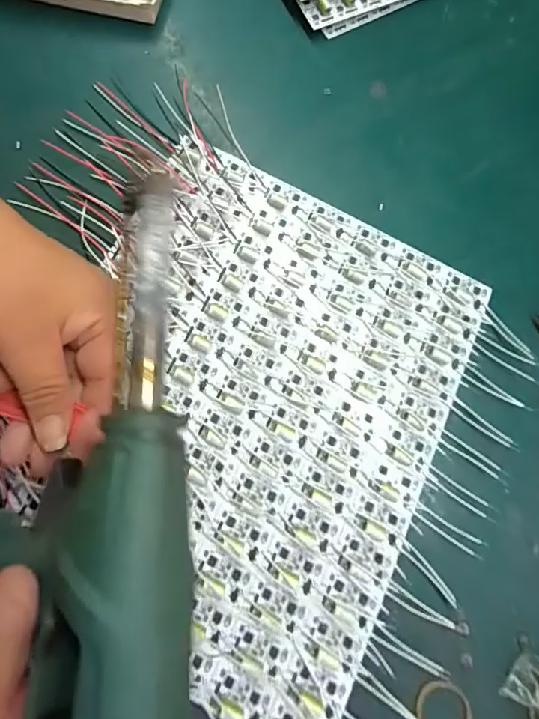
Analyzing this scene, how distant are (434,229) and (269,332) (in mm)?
141

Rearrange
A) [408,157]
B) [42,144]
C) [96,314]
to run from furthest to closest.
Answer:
1. [408,157]
2. [42,144]
3. [96,314]

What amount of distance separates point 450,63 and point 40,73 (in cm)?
32.4

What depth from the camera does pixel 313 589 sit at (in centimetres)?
31.6

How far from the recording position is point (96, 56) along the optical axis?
0.991ft

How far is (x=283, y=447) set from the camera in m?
0.315

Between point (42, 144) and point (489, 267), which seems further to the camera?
point (489, 267)

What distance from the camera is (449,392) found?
33.2 cm

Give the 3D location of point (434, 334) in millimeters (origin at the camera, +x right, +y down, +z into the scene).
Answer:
(106, -26, 332)

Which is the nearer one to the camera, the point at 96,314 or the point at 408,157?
the point at 96,314

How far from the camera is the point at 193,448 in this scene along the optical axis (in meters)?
0.307

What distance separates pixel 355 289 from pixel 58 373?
19.7 centimetres

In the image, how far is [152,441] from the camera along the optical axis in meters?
0.145

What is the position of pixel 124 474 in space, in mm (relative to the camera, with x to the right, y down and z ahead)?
(-42, 28, 143)

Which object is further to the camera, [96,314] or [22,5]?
[22,5]

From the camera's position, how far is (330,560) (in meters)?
0.318

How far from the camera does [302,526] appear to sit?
12.42 inches

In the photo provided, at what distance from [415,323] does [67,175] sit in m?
0.260

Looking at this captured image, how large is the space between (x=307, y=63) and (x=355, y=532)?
0.325 m

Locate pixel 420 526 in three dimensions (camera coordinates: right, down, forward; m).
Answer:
(0.085, 0.086, 0.327)

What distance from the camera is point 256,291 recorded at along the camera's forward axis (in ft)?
1.032

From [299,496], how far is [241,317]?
4.34 inches

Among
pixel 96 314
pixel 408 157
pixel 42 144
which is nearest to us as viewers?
pixel 96 314
